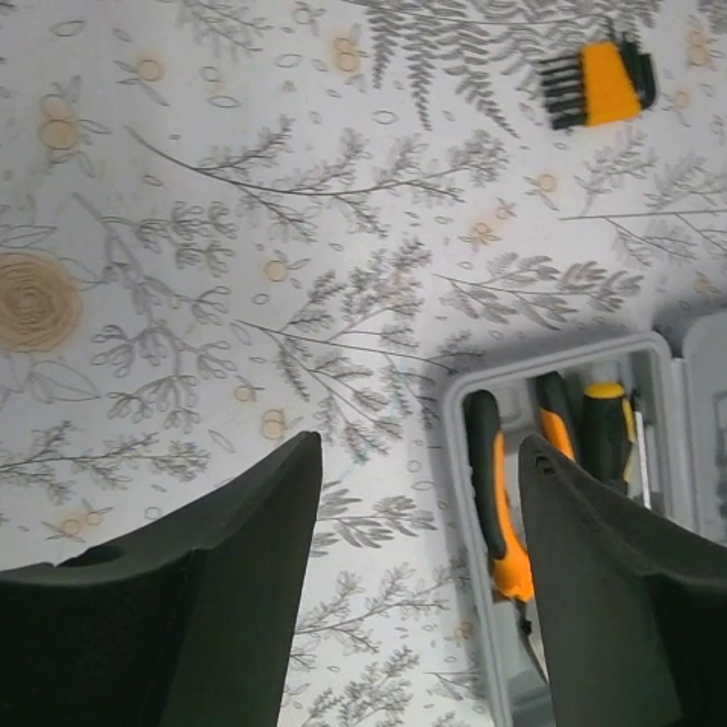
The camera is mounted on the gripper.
To bring the tool in line with the floral cloth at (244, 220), nudge it left.
Horizontally, the screwdriver at (608, 415) is offset from the gripper to the right.
To be level with the floral cloth, the gripper must still advance 12.5 centimetres.
The approach-axis offset between the TCP and the screwdriver at (608, 415) is 7.9 centimetres.
